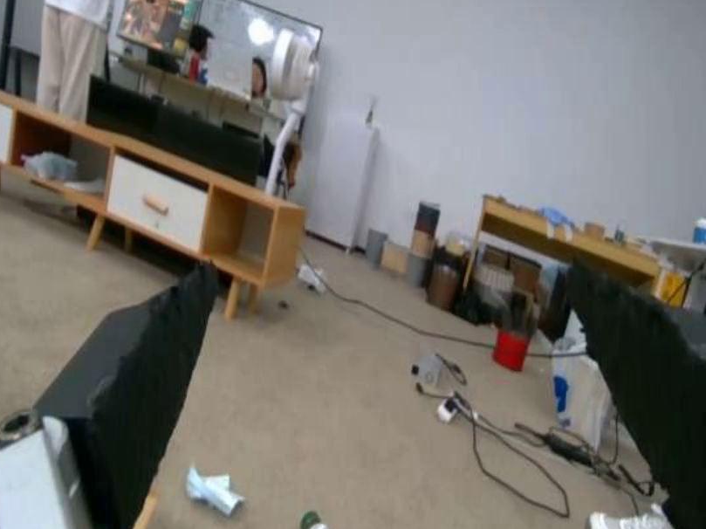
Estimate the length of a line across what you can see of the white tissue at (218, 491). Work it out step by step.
True size: about 11.4 cm
Endpoints: (187, 476), (241, 502)
Size in pixels = sqrt((241 - 187)^2 + (502 - 476)^2) = 60 px
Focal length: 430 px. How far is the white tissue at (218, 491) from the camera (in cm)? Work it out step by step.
Depth = focal length * true size / size in pixels = 430 * 11.4 / 60 = 81.7 cm
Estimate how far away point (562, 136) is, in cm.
429.4
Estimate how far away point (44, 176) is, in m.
1.859
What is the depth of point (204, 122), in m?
2.046
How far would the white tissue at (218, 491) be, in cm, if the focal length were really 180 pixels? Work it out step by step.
Depth = focal length * true size / size in pixels = 180 * 11.4 / 60 = 34.2 cm
